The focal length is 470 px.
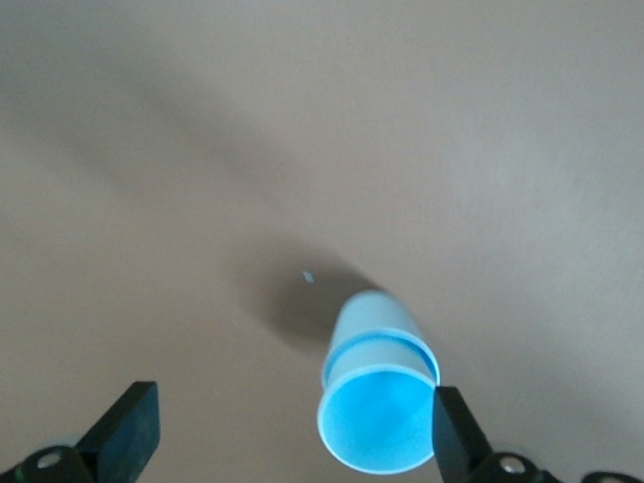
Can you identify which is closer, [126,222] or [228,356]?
[126,222]

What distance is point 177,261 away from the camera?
14.44 inches

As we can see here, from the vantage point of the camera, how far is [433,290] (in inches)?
14.30

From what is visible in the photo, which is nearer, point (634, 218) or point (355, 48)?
point (355, 48)

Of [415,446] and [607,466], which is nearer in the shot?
[415,446]

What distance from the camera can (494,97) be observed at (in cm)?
31.8

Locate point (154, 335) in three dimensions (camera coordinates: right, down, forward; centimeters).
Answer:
(-13.9, 7.8, 38.8)

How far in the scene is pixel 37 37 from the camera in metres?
0.320

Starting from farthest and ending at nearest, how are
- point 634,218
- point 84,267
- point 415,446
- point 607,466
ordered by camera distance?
point 607,466, point 84,267, point 634,218, point 415,446

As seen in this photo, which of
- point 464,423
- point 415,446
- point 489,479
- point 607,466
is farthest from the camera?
point 607,466

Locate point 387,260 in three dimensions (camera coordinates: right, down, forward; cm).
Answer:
(5.0, 1.4, 35.8)

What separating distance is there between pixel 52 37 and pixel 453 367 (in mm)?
389

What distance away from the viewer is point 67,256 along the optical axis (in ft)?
1.214

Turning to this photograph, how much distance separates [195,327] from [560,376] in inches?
11.93

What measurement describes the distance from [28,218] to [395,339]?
0.295m

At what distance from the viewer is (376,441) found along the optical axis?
0.929ft

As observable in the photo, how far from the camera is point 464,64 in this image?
312 mm

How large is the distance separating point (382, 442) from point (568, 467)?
9.18 inches

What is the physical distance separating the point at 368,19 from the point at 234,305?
23.4 centimetres

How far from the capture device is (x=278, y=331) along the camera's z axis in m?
0.381

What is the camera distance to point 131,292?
0.377m

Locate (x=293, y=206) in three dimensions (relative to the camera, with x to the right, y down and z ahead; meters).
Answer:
(-0.021, -0.026, 0.348)

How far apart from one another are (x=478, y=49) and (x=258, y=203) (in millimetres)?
187
